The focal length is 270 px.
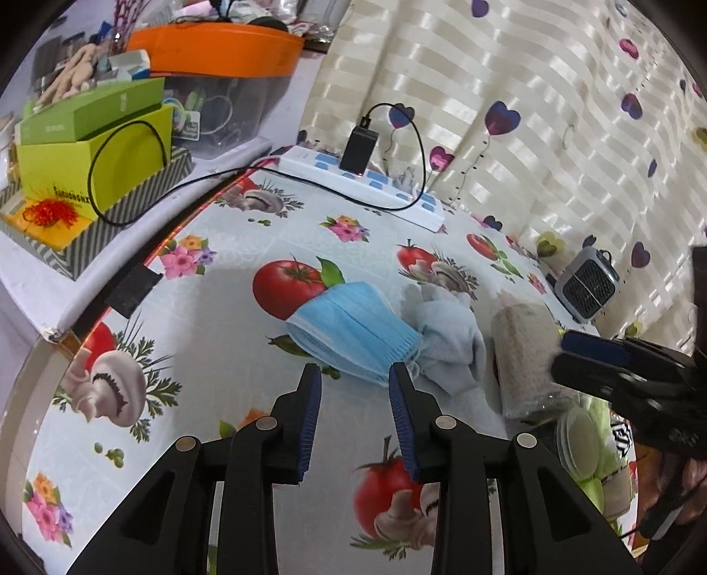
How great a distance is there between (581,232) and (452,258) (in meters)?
0.397

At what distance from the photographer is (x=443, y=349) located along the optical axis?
0.201 m

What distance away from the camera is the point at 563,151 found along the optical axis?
0.328 meters

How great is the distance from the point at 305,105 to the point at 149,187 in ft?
1.067

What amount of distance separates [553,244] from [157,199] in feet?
2.367

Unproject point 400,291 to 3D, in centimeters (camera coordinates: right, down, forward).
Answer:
(4.8, -0.9, 27.2)

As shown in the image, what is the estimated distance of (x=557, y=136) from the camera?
1.007ft

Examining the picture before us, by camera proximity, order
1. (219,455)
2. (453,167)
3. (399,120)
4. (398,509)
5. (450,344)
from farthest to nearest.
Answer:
(453,167)
(399,120)
(450,344)
(398,509)
(219,455)

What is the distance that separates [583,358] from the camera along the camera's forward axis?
0.107 metres

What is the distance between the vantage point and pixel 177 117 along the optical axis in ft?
0.898

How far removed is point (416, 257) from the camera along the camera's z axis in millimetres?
325

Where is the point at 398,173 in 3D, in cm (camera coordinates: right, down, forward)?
(8.4, -23.4, 45.7)

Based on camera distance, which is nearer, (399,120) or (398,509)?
(398,509)

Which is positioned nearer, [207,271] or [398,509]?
[398,509]

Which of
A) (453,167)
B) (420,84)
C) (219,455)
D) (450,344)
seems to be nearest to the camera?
(219,455)

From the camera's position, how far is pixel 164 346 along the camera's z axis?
155 mm

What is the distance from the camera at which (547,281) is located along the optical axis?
0.473m

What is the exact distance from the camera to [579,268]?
0.385 metres

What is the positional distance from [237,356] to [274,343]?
0.097 feet

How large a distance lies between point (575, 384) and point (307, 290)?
0.211 metres

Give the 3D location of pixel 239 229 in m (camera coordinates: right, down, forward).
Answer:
(-0.114, -0.071, 0.252)

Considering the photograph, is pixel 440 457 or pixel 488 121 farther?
pixel 488 121

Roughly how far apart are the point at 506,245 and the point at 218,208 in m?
0.516
